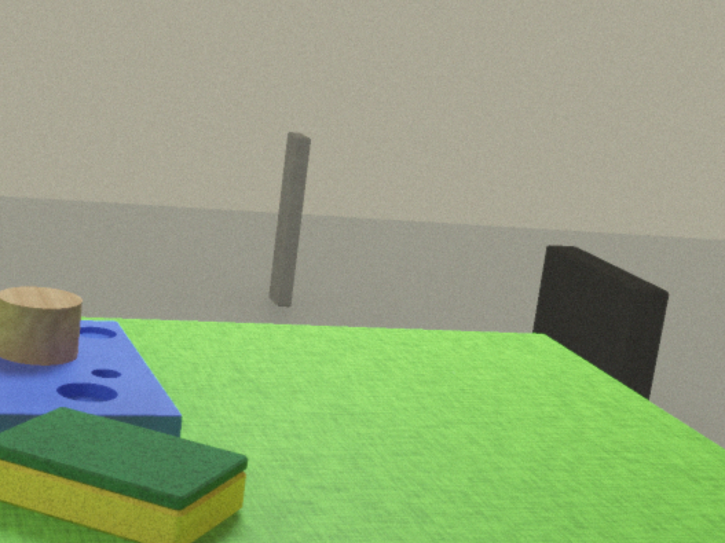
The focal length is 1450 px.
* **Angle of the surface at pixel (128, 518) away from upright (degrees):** 0
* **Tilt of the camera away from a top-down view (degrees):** 78
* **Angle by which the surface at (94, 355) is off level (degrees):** 0
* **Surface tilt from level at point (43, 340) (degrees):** 90
